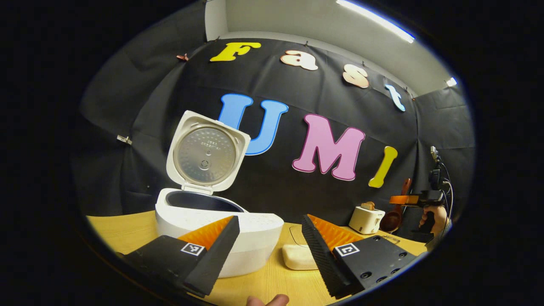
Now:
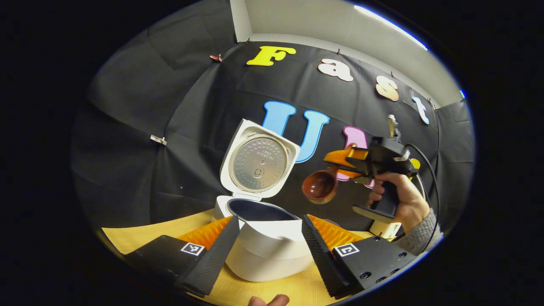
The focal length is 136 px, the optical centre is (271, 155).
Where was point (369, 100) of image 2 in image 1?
[335, 87]
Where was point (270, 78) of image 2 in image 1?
[230, 72]
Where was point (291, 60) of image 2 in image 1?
[254, 53]
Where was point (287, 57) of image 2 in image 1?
[251, 51]
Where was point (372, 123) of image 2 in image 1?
[338, 110]
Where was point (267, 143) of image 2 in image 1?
[211, 132]
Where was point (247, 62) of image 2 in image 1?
[211, 59]
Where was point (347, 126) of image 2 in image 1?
[308, 114]
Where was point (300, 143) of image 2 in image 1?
[256, 134]
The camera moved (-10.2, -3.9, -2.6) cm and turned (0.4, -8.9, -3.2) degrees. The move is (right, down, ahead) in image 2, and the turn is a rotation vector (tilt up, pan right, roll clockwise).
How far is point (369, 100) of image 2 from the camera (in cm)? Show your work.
In image 1: (335, 87)
Lens distortion: too large to triangulate
Depth by eye ≈ 58.5 cm
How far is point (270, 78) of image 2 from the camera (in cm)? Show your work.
In image 1: (230, 72)
Lens distortion: too large to triangulate
Depth by eye ≈ 68.1 cm
